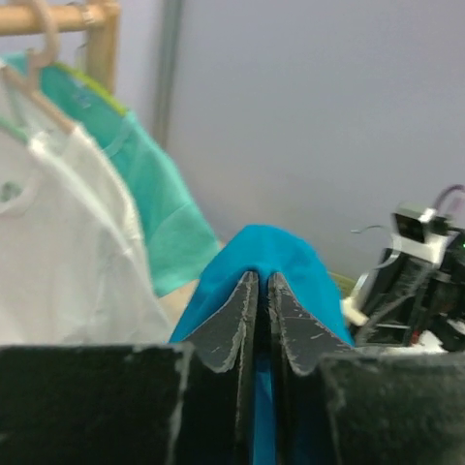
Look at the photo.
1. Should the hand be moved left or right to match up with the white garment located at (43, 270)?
left
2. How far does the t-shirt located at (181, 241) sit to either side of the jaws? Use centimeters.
12.2 centimetres left
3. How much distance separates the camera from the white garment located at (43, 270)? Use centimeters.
47.0 centimetres
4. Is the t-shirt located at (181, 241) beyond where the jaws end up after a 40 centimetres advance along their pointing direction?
no
